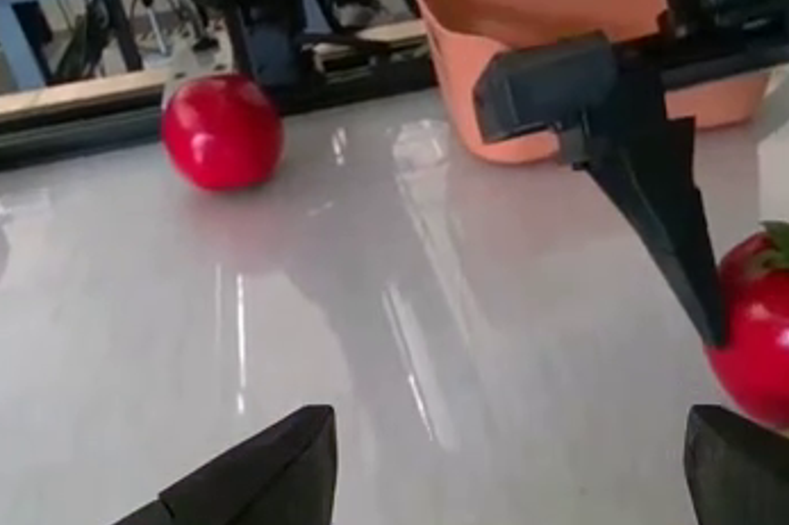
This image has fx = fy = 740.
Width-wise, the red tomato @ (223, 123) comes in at 6.6 centimetres.
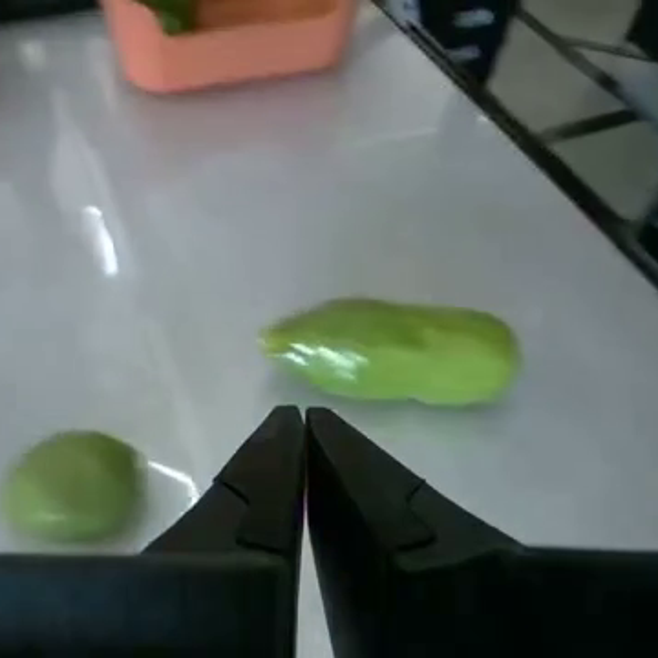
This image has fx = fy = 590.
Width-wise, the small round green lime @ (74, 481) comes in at 5.5 centimetres.
